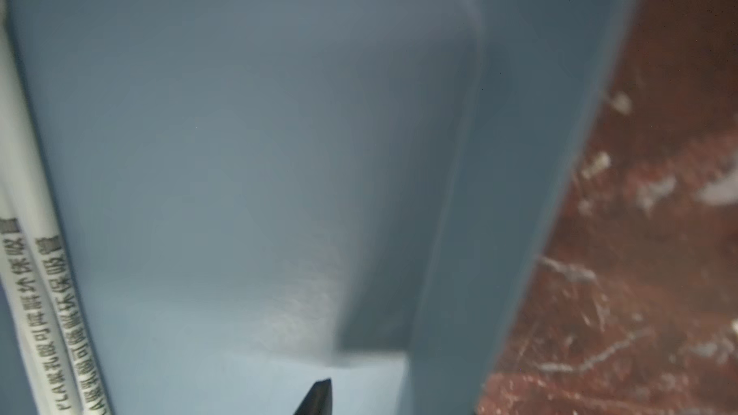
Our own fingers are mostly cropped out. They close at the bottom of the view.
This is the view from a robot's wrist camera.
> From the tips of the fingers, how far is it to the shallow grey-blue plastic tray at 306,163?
approx. 7.7 cm
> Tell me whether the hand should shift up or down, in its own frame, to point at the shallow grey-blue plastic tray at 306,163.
up
